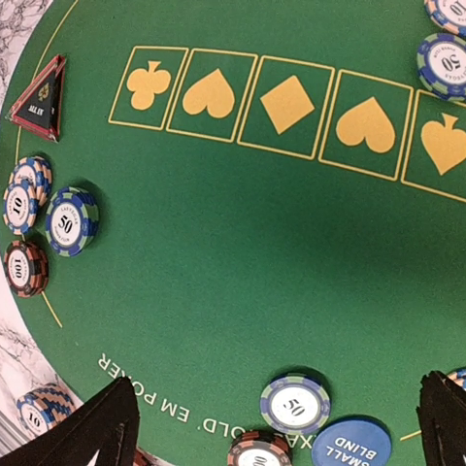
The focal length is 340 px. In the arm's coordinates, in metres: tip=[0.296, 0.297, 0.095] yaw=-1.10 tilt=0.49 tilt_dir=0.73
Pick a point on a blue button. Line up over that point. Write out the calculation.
Blue button: pixel (350, 449)
Where the gripper would land: (298, 329)
Offset right in the picture ≈ 0.032 m
Offset up in the picture ≈ -0.077 m
Picture right, in the arm's axes = (cos(yaw), sin(yaw)) = (cos(-1.10), sin(-1.10)) = (0.454, -0.891)
Picture up, in the arm's axes = (-sin(yaw), cos(yaw)) = (0.891, 0.454)
Move = offset right · picture right + offset up · picture up = 0.032 · (0.454, -0.891) + (-0.077) · (0.891, 0.454) = (-0.054, -0.063) m
Target = tip + move = (0.296, 0.297) + (-0.054, -0.063) = (0.242, 0.234) m
Length of the move = √((-0.054)² + (-0.063)²) = 0.083 m
Lined up before the move (within 0.02 m)? 0.083 ≥ 0.02, so no
